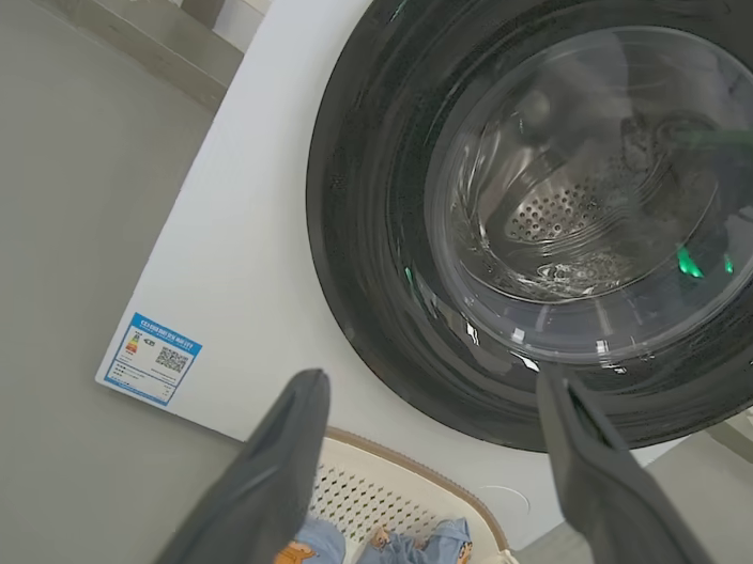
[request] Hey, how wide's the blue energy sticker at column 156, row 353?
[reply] Around 6.6 cm.
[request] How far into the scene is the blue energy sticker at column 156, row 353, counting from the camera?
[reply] Around 49.4 cm.
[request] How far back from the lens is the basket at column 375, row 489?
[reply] Around 56.8 cm.
